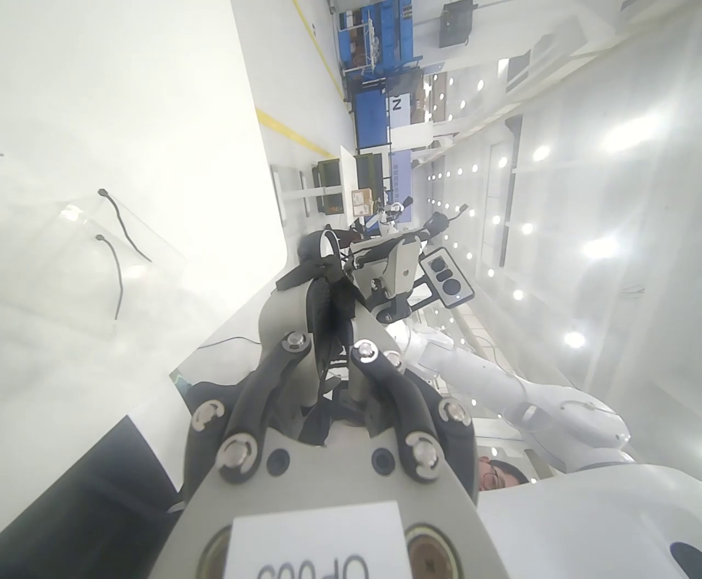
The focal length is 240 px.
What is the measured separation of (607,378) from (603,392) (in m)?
0.22

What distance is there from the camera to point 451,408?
72 millimetres

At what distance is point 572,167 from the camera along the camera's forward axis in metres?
3.71

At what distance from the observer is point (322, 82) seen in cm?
354.7

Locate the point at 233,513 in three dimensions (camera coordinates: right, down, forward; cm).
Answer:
(-2.2, 4.7, 5.1)

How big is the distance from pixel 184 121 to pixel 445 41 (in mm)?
6070

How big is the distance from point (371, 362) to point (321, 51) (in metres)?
4.90

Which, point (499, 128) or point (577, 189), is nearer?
point (577, 189)

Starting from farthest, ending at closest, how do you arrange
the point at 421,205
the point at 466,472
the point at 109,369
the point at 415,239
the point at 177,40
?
the point at 421,205
the point at 177,40
the point at 109,369
the point at 415,239
the point at 466,472

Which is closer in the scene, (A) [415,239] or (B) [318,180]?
(A) [415,239]

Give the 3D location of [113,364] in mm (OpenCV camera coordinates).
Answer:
(-216, 74, 236)

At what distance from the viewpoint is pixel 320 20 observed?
3574mm

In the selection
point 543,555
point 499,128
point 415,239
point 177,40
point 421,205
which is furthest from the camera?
point 421,205

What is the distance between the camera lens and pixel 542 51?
12.643 feet

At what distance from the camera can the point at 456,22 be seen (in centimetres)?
410.7

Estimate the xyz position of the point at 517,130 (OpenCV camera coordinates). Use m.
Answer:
(3.476, -3.026, 4.714)

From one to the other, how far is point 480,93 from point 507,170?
1836mm

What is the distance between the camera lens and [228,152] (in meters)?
0.43

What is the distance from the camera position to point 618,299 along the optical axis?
3162 millimetres

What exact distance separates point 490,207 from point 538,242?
1.59 meters

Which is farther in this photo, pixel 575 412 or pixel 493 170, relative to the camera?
pixel 493 170

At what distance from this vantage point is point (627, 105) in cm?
304.6

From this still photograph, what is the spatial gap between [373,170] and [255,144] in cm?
277.1
